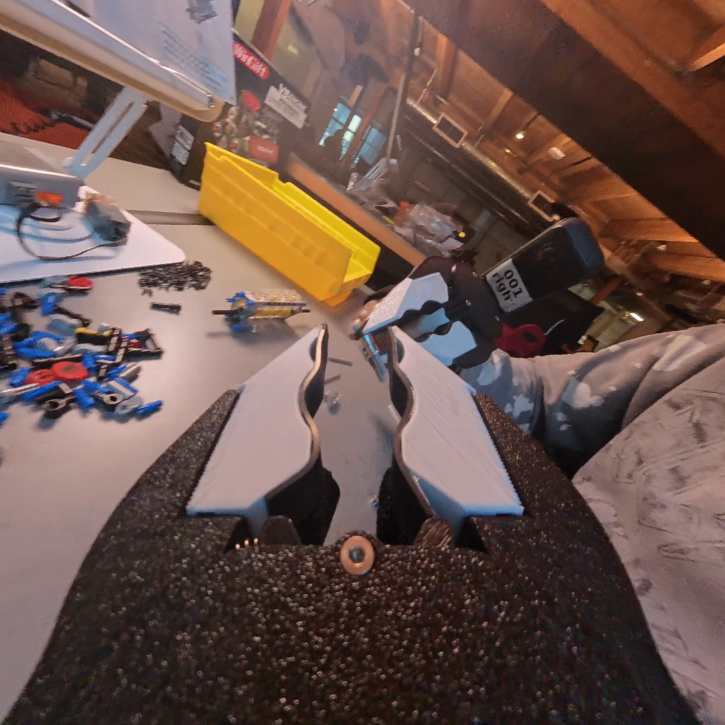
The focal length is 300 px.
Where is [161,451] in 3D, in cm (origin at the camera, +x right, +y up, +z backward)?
(-12.4, -5.5, -18.7)

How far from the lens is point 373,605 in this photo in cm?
4.6

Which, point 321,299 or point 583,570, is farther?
point 321,299

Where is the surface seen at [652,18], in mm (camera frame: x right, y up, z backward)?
(2524, 2994, -2646)

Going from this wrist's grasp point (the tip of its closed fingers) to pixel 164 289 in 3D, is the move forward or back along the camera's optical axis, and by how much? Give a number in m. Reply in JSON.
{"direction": "forward", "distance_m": 0.156}

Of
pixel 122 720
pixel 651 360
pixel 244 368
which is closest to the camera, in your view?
pixel 122 720

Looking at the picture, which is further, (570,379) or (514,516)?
(570,379)

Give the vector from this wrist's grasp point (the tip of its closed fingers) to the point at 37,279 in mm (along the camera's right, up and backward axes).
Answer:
(-246, 48, -78)

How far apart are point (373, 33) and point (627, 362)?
6.639m

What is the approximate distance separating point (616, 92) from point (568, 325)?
331.2 centimetres

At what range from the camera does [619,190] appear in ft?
15.107

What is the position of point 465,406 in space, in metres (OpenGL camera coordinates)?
(0.030, -0.013, -0.090)

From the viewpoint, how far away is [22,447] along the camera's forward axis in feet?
0.495

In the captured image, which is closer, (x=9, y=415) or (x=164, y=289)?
(x=9, y=415)

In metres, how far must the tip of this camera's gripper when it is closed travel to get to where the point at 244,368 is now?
0.176

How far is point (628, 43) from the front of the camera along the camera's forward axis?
8.909 ft

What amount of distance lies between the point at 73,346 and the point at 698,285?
7.542 m

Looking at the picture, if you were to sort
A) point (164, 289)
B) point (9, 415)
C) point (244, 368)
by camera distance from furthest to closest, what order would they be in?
point (164, 289) > point (244, 368) > point (9, 415)

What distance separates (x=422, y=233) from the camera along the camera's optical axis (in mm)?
787

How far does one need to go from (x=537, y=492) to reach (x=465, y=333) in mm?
179

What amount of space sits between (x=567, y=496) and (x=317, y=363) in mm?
79

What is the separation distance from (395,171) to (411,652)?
4.376 ft

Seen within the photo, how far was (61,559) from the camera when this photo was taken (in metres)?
0.130

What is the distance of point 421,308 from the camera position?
0.693 ft

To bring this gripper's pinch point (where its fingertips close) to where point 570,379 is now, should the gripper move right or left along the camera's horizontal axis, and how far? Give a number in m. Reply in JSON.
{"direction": "right", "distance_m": 0.252}

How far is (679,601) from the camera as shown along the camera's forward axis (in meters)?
0.211

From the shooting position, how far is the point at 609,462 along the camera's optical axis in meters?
0.312
